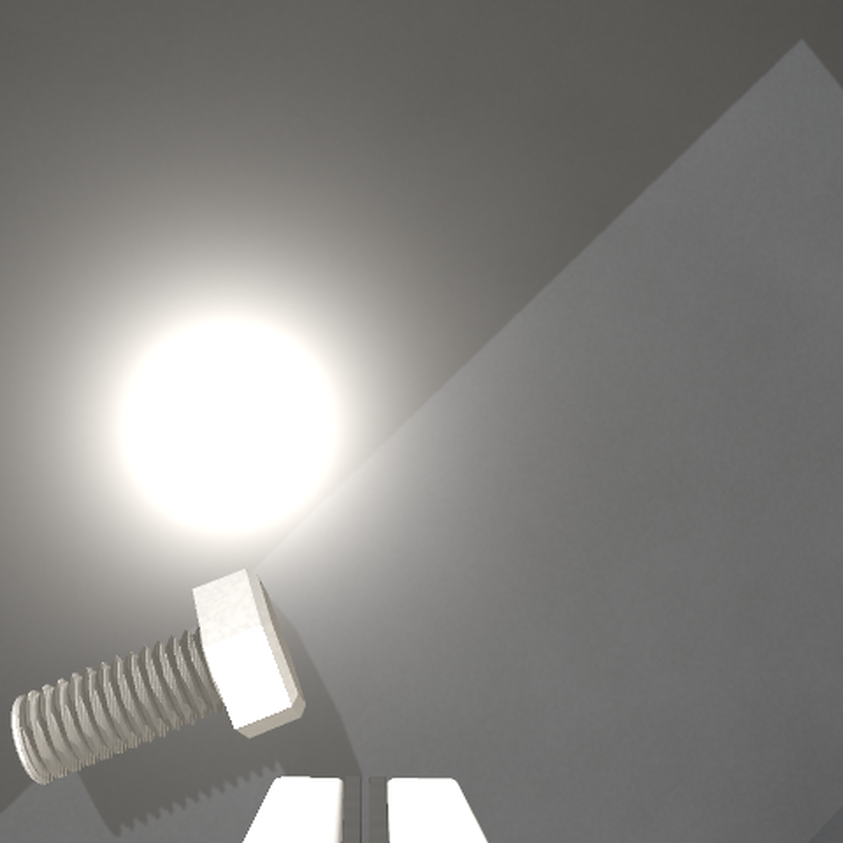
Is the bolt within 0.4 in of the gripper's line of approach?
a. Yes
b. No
b
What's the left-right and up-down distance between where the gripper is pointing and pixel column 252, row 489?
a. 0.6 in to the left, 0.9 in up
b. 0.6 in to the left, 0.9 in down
a
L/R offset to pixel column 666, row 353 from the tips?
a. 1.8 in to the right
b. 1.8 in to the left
a
